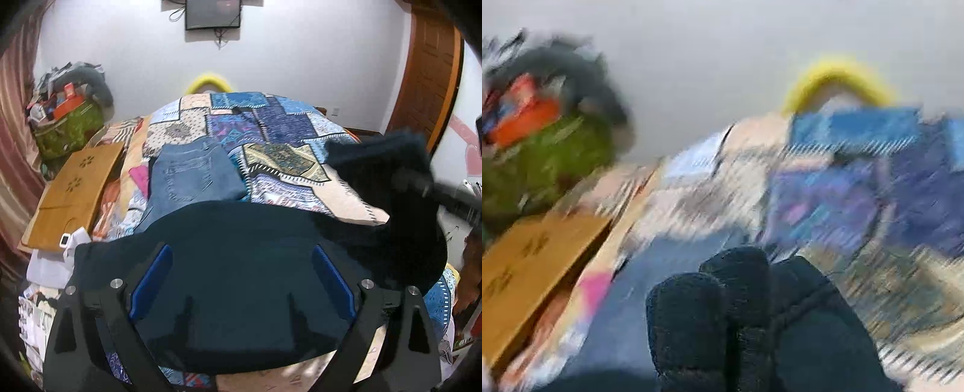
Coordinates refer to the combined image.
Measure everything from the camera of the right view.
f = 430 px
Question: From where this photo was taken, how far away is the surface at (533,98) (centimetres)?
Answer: About 155.9 cm.

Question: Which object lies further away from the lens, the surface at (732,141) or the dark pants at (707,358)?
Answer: The surface at (732,141) is the farther one.

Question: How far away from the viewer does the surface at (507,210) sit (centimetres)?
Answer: 170.6 cm.

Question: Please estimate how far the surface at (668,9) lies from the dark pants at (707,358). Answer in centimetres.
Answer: 167.0 cm

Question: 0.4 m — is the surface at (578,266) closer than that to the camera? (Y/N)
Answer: N

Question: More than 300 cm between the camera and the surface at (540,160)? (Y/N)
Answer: N

